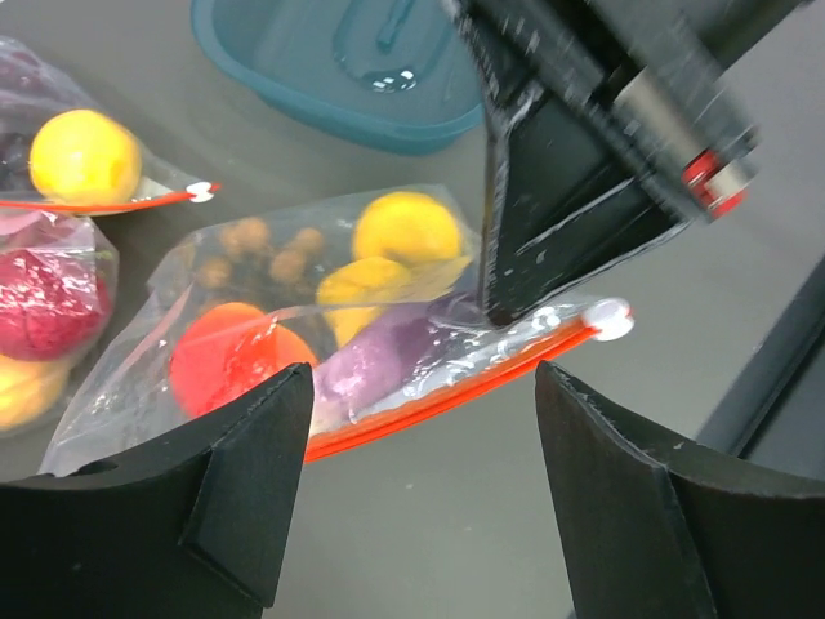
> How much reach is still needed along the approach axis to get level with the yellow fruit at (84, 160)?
~20.5cm
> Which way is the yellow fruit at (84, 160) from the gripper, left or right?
Left
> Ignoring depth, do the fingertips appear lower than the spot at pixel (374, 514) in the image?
No
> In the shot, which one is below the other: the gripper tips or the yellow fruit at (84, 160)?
The gripper tips
